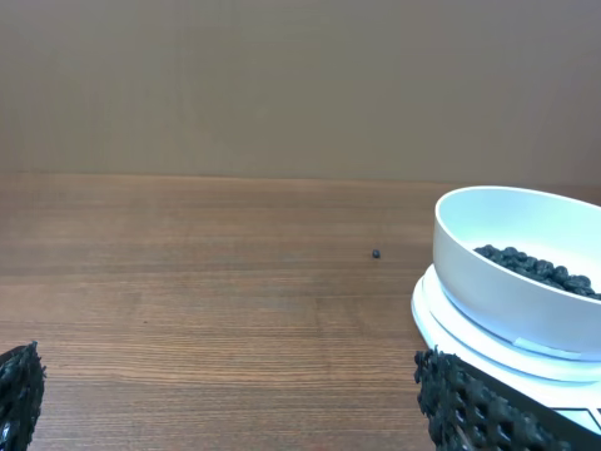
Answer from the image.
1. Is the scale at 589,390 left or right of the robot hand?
right
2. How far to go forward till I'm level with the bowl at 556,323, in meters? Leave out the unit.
0.121
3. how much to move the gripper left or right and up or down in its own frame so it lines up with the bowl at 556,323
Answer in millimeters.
right by 190 and down by 86
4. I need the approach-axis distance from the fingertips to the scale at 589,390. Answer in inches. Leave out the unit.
4.9
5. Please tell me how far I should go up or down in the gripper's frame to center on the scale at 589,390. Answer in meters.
down by 0.145
